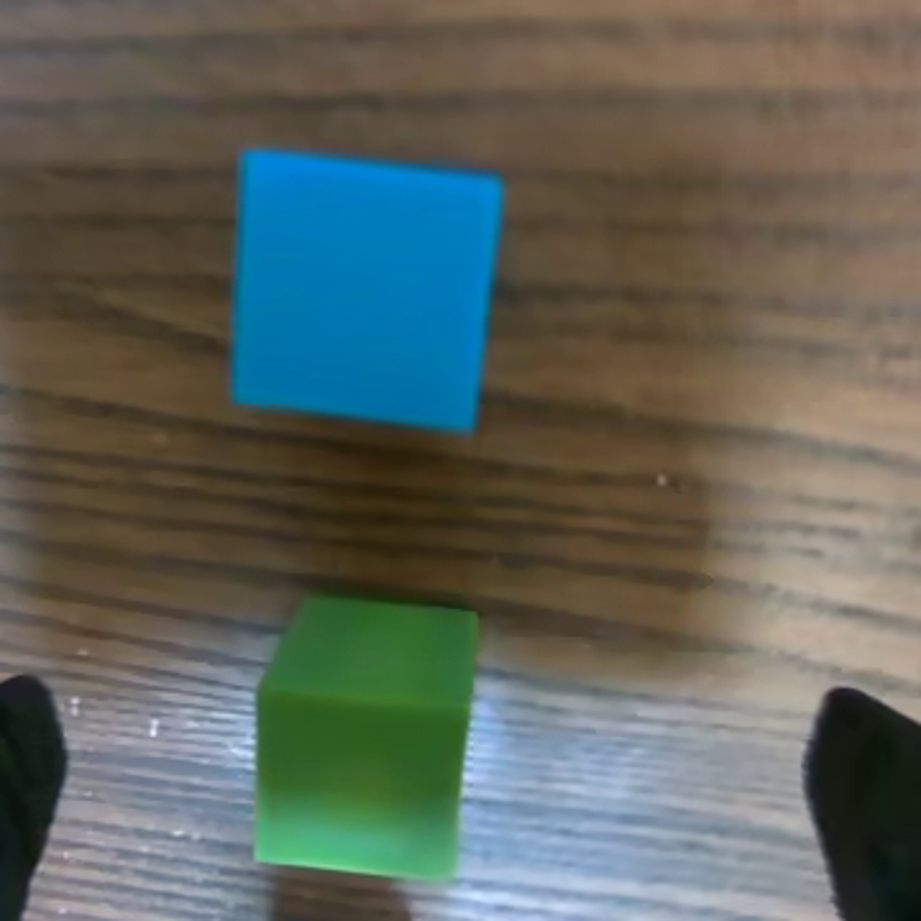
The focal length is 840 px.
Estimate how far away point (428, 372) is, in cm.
9.0
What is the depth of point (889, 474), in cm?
11.5
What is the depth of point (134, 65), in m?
0.11
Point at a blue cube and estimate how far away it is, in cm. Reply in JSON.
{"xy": [367, 234], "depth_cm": 8.8}
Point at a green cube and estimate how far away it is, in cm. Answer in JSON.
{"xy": [367, 681], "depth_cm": 10.4}
